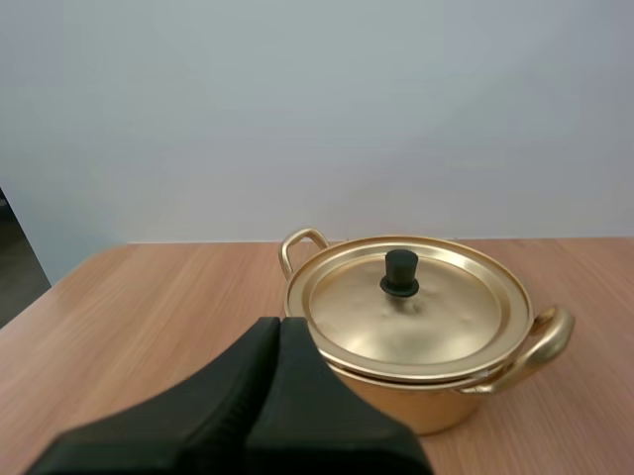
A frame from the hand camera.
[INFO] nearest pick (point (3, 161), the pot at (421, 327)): The pot at (421, 327)
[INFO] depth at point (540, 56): 39.4 centimetres
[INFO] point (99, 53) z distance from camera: 41.7 centimetres
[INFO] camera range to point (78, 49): 41.6 centimetres
